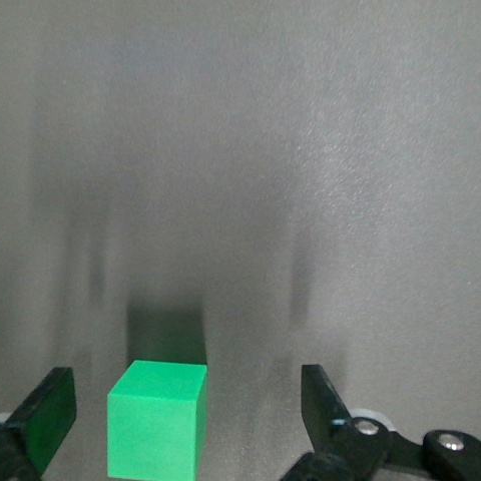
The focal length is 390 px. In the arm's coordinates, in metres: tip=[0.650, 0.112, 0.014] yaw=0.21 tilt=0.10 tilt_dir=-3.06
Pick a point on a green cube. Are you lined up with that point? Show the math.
Green cube: pixel (156, 418)
Spot straight below the gripper: (189, 391)
Error right in the picture ≈ -0.009 m
Error up in the picture ≈ -0.002 m
Picture right, in the arm's axes = (cos(yaw), sin(yaw)) = (cos(0.21), sin(0.21)) = (0.978, 0.208)
Picture up, in the arm's axes = (-sin(yaw), cos(yaw)) = (-0.208, 0.978)
Move = error right × picture right + error up × picture up = -0.009 × (0.978, 0.208) + (-0.002) × (-0.208, 0.978) = (-0.008, -0.004) m
New position = tip + move = (0.650, 0.112) + (-0.008, -0.004) = (0.642, 0.108) m
Length of the move = √((-0.008)² + (-0.004)²) = 0.009 m
Lined up (within 0.02 m)? 0.009 < 0.02, so yes
